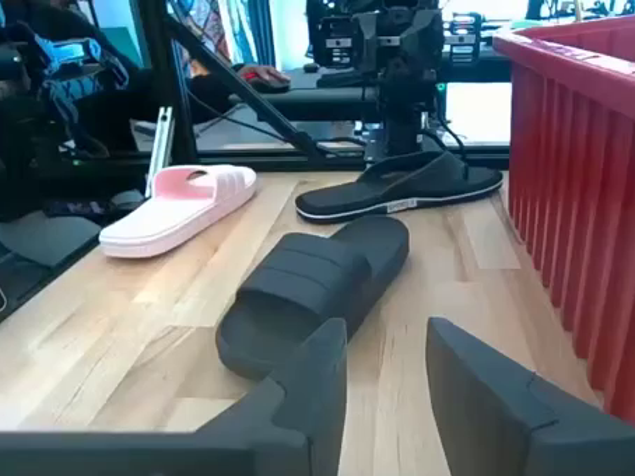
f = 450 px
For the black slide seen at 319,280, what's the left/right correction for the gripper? left by 3.3 centimetres
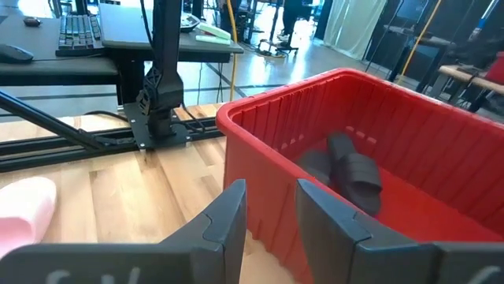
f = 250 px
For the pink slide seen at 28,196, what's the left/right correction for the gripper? left by 34.7 centimetres
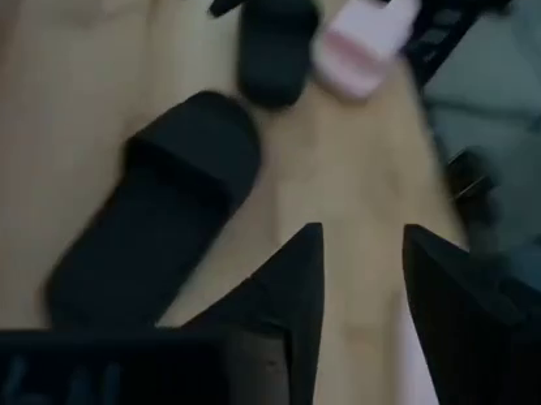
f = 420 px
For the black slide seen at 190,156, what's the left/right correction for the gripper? left by 11.7 centimetres
